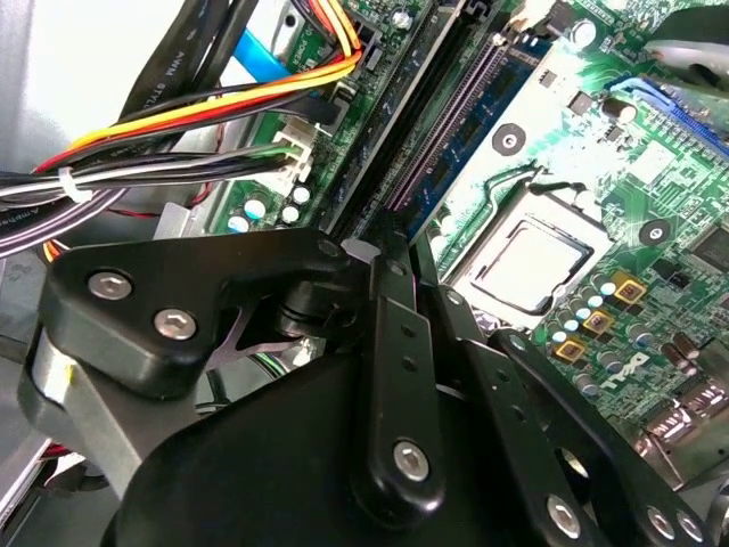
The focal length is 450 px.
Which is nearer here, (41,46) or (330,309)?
(330,309)

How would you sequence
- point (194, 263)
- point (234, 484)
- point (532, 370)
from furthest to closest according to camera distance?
point (532, 370)
point (194, 263)
point (234, 484)

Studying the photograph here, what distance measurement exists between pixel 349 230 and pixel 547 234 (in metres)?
0.08

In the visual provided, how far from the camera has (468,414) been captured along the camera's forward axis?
9.1 cm

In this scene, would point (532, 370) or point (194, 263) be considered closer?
point (194, 263)

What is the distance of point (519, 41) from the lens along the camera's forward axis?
0.14 meters

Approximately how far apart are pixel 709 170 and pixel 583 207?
47 mm

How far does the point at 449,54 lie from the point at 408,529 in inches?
5.18

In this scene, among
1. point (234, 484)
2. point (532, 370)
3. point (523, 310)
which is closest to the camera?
point (234, 484)

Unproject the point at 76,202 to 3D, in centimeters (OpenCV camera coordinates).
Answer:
(-7.6, -1.8, 11.9)

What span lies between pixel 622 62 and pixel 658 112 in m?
0.02

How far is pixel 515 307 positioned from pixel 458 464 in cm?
12.4

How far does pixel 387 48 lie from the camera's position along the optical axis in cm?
14.2

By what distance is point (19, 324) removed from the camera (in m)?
0.14

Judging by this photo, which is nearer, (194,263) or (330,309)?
(194,263)

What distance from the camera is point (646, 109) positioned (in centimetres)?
15.5

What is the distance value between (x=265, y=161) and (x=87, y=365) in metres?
0.08

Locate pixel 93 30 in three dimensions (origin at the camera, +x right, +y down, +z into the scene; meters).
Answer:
(-0.095, -0.085, 0.158)

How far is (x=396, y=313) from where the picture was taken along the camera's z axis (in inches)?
4.01

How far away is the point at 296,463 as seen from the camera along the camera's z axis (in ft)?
0.21

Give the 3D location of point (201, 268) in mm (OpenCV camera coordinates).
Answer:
(-32, 0, 88)

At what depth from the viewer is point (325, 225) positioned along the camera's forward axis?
15.5 cm

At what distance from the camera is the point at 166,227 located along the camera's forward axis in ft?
0.60
